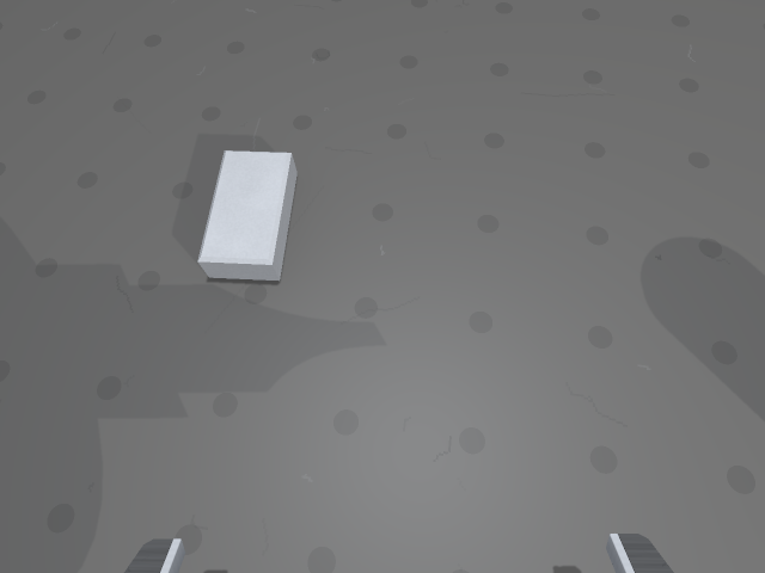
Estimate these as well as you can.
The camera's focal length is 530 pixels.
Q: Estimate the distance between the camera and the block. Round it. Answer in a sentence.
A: The z-distance from the camera to the block is 16 cm.
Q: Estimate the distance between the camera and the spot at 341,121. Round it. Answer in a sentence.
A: The z-distance from the camera to the spot at 341,121 is 19 cm.
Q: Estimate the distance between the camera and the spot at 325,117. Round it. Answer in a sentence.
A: The z-distance from the camera to the spot at 325,117 is 19 cm.
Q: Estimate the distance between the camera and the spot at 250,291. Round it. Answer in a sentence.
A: The z-distance from the camera to the spot at 250,291 is 16 cm.
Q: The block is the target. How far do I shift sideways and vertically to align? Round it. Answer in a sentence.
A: In the wrist camera view, aligning the jaws with the block takes a move of 4 cm to the left and 3 cm up.
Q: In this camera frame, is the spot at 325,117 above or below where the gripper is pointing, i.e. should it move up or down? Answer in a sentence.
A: Going by the hand-eye camera, the hand must shift toward the spot at 325,117 up.
